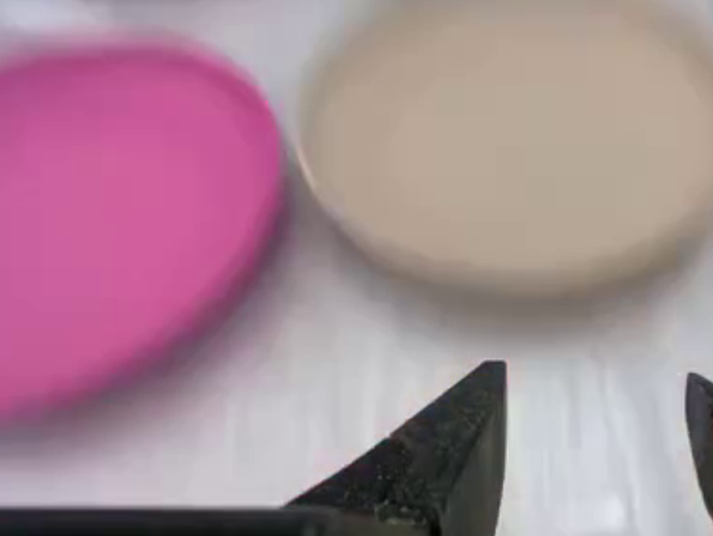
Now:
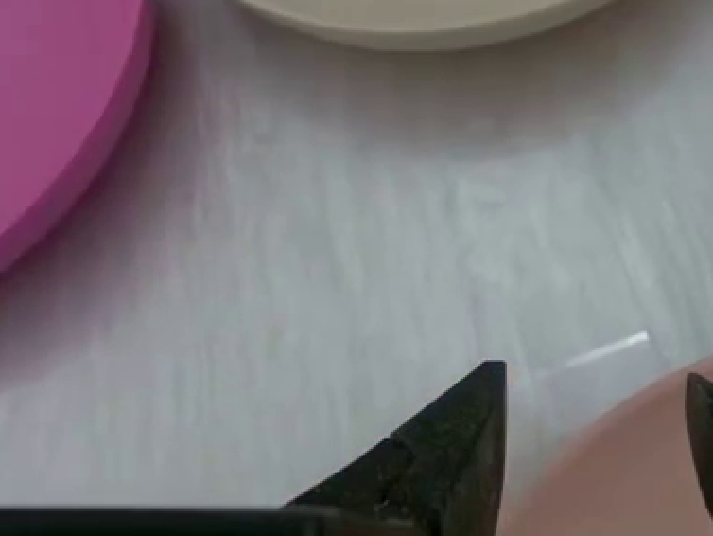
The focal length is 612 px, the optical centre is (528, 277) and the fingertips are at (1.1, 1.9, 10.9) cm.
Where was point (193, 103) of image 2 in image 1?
[286, 280]
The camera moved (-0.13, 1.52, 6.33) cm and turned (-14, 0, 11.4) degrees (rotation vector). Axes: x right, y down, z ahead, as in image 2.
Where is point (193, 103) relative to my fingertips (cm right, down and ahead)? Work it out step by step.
Same point in image 1: (286, 280)
Lens distortion: small
Without the rotation = (286, 280) rotated by (14, 0, -11.4) degrees = (272, 178)
Parallax in x = 272 − 193 = 79 px
Pixels from centre = 272 − 528 = -256 px
Depth = (focal length × move right − pixels from centre × move ahead) ÷ parallax = (612 × (-0.13) − (-256) × 6.33) ÷ 79 = (-79.56 − (-1620.48)) ÷ 79 = 1540.92 ÷ 79 = 19.5 cm
Right of the camera = (x − centre x) × depth ÷ focal length = (193 − 528) × 19.5 ÷ 612 = -10.7 cm
Down from the camera = (y − centre y) × depth ÷ focal length = (103 − 277) × 19.5 ÷ 612 = -5.5 cm
Offset = (right, down, depth) − fingertips = (-10.7, -5.5, 19.5) − (1.1, 1.9, 10.9) = (-11.8, -7.4, 8.6) cm
Between the fingers? no
